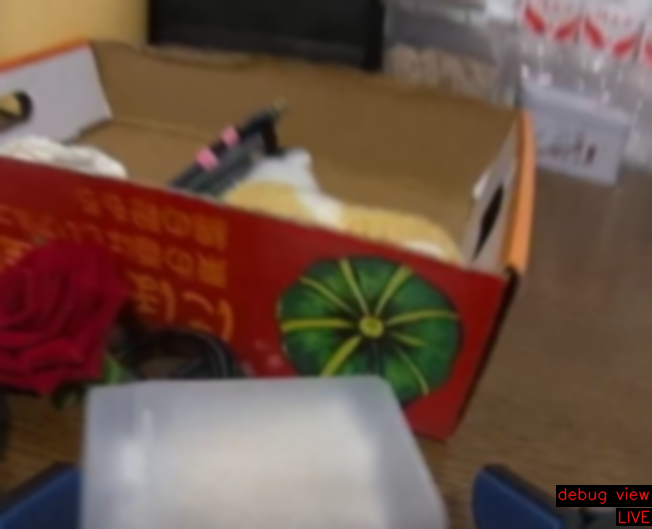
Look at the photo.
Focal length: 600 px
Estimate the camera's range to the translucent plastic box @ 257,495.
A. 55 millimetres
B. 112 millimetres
B
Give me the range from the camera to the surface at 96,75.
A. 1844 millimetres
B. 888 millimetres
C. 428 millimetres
C
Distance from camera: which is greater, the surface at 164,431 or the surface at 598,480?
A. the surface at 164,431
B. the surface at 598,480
B
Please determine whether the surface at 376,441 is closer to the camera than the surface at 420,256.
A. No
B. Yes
B
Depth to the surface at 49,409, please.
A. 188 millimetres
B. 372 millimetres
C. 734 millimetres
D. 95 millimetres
A
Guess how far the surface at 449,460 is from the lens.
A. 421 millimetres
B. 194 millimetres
B
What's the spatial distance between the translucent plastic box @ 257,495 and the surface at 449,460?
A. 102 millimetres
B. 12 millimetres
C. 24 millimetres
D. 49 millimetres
A
